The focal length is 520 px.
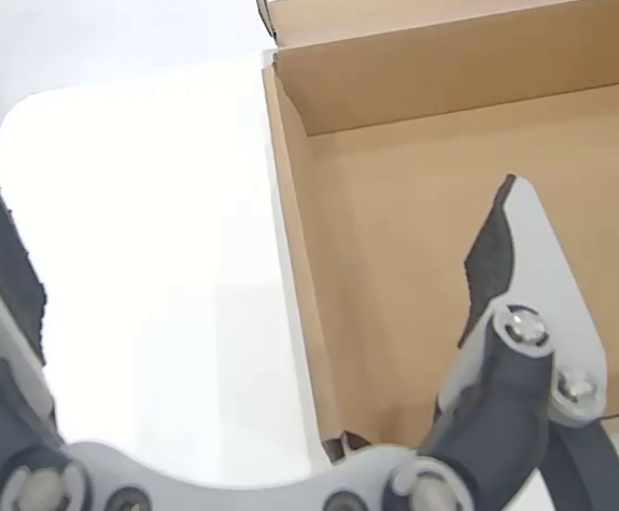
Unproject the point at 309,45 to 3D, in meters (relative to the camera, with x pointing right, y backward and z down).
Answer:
(0.002, -0.309, -0.130)

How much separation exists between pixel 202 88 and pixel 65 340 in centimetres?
21.7

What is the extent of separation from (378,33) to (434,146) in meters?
0.08

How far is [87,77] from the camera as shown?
144.8 cm

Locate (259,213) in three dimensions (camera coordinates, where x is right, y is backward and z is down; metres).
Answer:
(-0.032, -0.339, -0.027)

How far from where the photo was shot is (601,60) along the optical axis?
345 mm

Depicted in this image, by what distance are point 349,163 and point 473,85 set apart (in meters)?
0.10

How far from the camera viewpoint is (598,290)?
11.25 inches

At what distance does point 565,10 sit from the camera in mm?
315

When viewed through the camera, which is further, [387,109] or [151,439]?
[387,109]

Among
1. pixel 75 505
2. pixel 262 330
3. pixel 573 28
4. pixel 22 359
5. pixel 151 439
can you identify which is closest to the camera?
pixel 75 505

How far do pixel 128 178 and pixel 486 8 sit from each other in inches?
10.48

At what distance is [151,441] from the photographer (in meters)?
0.27

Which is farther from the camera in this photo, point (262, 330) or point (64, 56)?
point (64, 56)

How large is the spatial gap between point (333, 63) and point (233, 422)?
21.7 centimetres

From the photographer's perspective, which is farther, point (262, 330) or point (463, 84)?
point (463, 84)

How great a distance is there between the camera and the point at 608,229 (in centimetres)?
30.4

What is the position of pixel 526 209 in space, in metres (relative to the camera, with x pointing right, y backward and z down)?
(0.045, -0.114, -0.010)

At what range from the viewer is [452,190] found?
0.32 meters

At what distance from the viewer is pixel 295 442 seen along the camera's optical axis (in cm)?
27.0

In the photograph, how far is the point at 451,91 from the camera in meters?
0.34

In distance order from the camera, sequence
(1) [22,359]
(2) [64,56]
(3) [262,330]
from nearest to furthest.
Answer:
(1) [22,359]
(3) [262,330]
(2) [64,56]

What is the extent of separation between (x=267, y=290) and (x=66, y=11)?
1.80 meters
